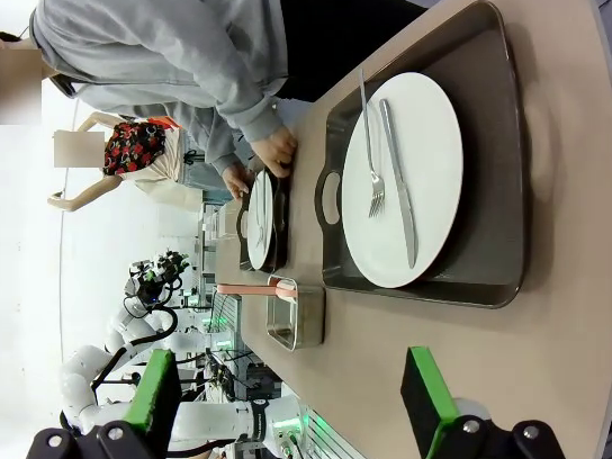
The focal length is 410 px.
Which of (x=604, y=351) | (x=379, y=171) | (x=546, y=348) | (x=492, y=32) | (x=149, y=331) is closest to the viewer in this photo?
(x=604, y=351)

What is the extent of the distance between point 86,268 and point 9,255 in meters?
1.046

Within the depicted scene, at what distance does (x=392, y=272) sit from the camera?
0.476 m

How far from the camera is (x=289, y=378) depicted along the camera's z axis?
84.1 cm

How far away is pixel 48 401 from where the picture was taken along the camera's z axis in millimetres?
4188

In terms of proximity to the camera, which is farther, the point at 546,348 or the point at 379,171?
the point at 379,171

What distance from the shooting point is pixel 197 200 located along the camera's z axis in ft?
12.681

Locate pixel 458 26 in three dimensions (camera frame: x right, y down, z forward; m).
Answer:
(0.158, -0.212, 0.368)

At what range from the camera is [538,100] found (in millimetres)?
305

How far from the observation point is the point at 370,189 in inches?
21.38

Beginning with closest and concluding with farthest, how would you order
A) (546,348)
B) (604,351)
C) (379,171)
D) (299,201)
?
(604,351), (546,348), (379,171), (299,201)

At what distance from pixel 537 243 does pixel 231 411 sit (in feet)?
3.258

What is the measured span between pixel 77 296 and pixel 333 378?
15.947 feet

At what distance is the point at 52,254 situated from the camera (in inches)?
171.80

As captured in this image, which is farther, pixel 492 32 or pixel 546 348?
pixel 492 32

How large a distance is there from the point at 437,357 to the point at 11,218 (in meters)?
5.310

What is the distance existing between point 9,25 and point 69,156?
3.841m

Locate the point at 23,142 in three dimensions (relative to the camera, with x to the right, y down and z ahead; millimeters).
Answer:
(-3556, -1147, 4206)

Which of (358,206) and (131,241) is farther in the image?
(131,241)

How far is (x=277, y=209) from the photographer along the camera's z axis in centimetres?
93.6

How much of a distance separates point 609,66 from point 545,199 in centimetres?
12.5

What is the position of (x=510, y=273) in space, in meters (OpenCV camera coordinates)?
(0.179, 0.037, 0.325)

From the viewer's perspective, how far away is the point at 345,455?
867mm
